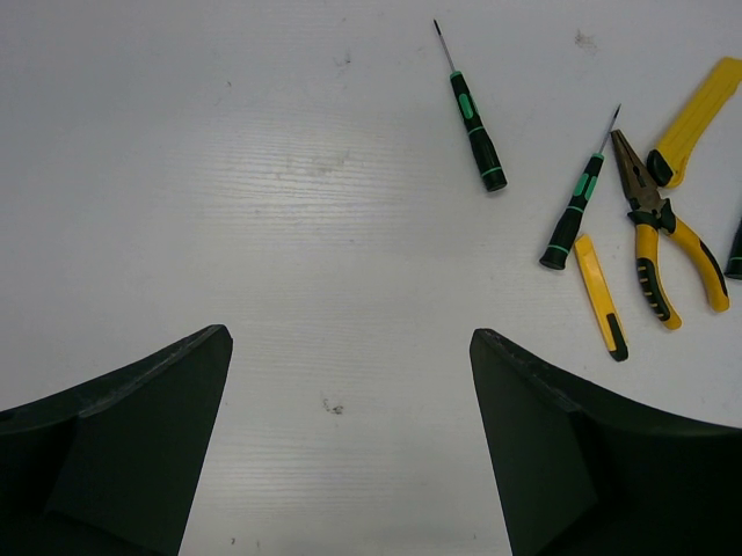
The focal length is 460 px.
Whether the small yellow knife is to the gripper's right.
Options: No | Yes
Yes
The screwdriver — left of the gripper or not?
Options: No | Yes
No
For this image, determine the depth of the screwdriver.
Options: 35 cm | 11 cm | 7 cm | 20 cm
35 cm
Please estimate how far the small yellow knife lies ahead of the gripper tips along its pointing axis.
Options: 7 cm | 13 cm
13 cm
